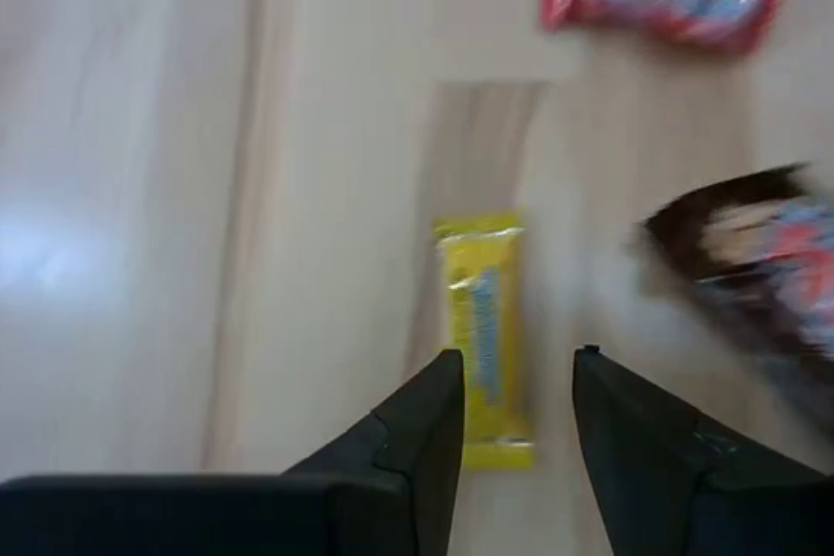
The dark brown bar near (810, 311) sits 6.1 cm from the gripper's fingertips.
